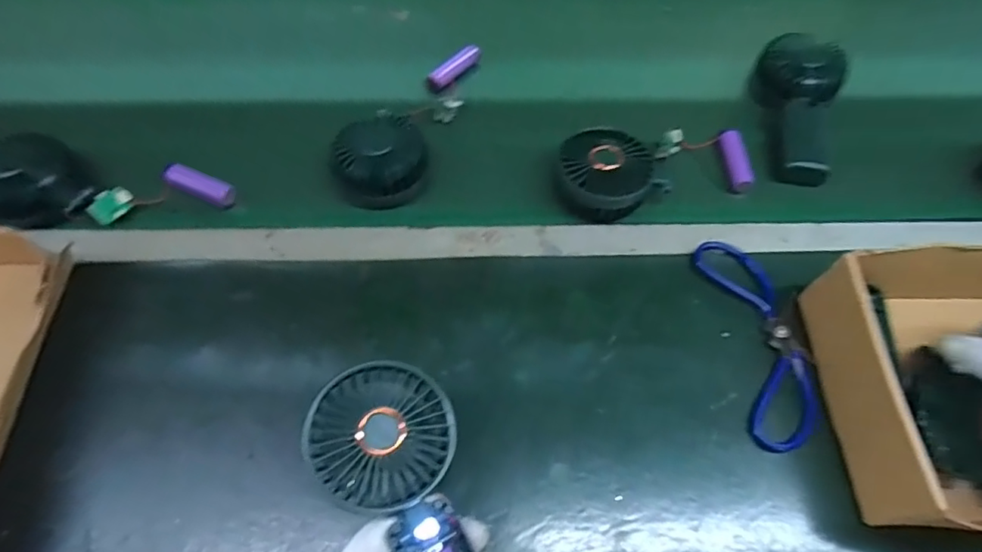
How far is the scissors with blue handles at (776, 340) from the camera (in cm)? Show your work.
Endpoints: (719, 241), (791, 451)
Real size ~ 17.2 cm
Size in the image = sqrt((791 - 719)**2 + (451 - 241)**2) = 222 px
Focal length ~ 560 px
Distance from the camera = focal length * real size / size in the image = 560 * 17.2 / 222 = 43.4 cm
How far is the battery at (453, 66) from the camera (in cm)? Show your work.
Endpoints: (427, 88), (480, 48)
Real size ~ 7.1 cm
Size in the image = sqrt((480 - 427)**2 + (88 - 48)**2) = 66 px
Distance from the camera = focal length * real size / size in the image = 560 * 7.1 / 66 = 60.2 cm
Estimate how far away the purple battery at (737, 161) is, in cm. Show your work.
Endpoints: (726, 130), (745, 191)
Real size ~ 6.2 cm
Size in the image = sqrt((745 - 726)**2 + (191 - 130)**2) = 64 px
Distance from the camera = focal length * real size / size in the image = 560 * 6.2 / 64 = 54.2 cm
